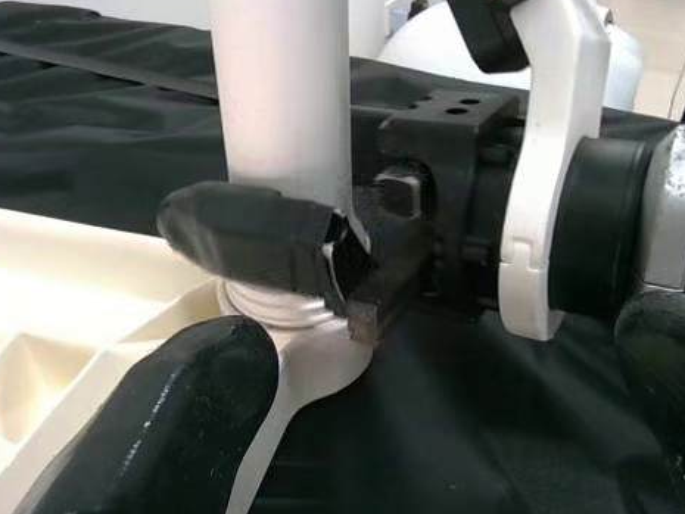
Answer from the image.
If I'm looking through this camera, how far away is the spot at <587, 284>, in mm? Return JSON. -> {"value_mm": 134}
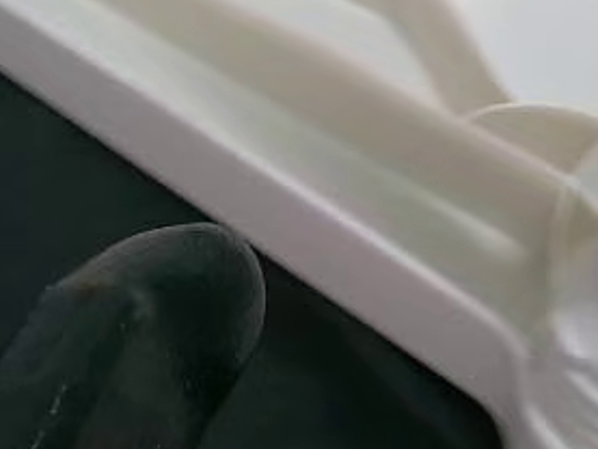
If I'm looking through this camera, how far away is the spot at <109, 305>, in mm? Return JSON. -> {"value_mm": 77}
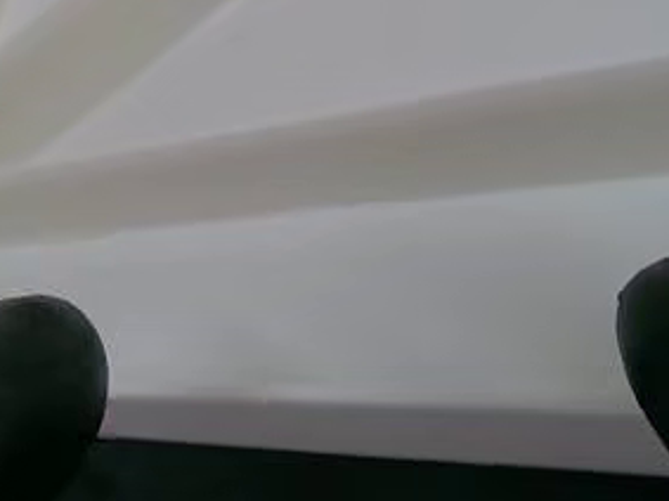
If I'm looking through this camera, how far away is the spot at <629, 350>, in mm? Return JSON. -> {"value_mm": 102}
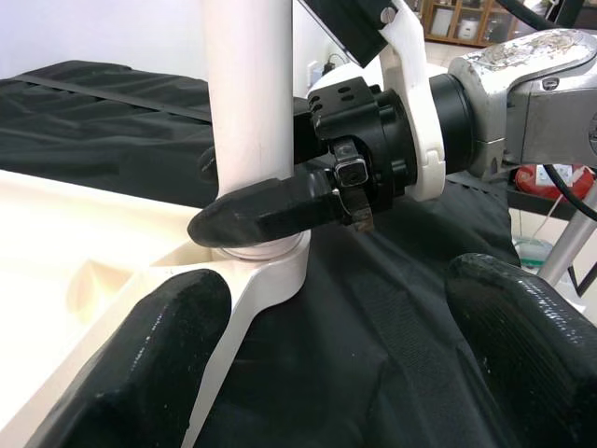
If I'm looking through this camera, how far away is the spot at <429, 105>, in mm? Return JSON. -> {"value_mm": 151}
